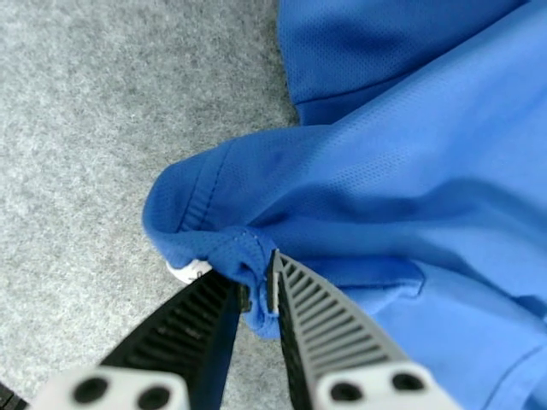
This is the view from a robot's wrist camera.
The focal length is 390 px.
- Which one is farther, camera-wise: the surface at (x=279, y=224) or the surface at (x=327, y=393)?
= surface at (x=279, y=224)
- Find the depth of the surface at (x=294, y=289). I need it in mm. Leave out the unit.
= 109
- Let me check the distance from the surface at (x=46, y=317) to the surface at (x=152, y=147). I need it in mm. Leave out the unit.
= 110
